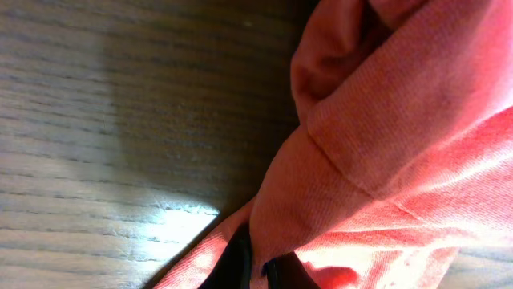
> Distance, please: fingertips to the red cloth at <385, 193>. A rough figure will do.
Roughly 2 inches
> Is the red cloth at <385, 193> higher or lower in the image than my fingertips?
Higher
